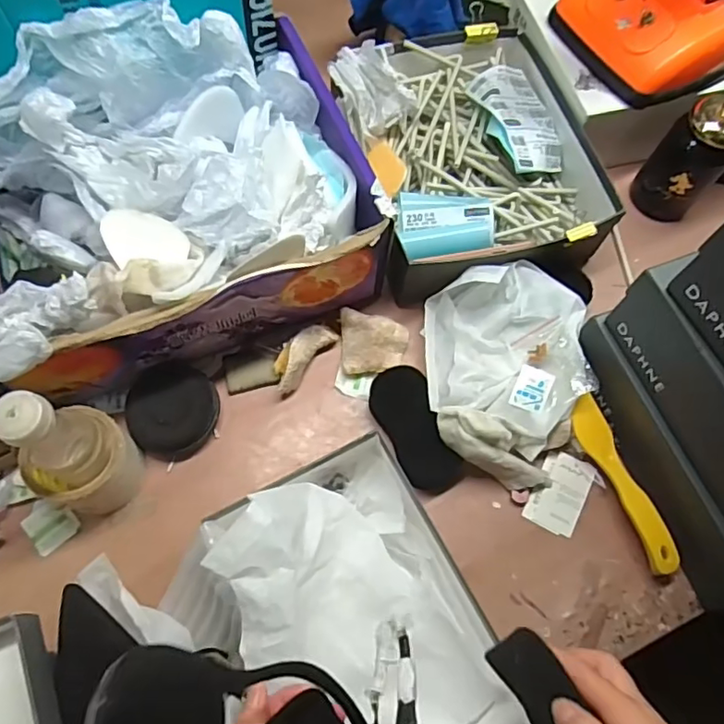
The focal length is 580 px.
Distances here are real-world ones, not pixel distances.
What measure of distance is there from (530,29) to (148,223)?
53.1 cm

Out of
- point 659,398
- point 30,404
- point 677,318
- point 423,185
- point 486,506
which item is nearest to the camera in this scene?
point 30,404

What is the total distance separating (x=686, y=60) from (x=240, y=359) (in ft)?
1.921

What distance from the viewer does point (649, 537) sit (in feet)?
1.829

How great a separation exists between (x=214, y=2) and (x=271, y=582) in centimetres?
54.1

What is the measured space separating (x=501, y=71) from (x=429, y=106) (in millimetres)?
95

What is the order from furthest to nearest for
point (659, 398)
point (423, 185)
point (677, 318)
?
point (423, 185) > point (659, 398) > point (677, 318)

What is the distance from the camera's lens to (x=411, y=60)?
2.415 ft

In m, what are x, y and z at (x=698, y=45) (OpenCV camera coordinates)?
(0.364, -0.342, 0.627)

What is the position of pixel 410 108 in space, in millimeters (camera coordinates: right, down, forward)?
(56, -293, 669)

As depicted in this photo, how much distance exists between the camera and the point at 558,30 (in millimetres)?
701

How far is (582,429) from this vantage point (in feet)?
1.998

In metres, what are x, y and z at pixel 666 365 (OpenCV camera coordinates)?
(0.271, 0.003, 0.516)

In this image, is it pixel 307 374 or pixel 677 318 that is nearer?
pixel 677 318

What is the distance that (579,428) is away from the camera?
0.611m

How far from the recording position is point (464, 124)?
2.315 feet

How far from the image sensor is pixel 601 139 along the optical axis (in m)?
0.751

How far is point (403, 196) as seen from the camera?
65.0 cm

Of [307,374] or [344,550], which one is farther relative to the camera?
[307,374]

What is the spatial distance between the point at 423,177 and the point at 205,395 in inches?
14.33

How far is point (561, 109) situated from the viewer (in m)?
0.694
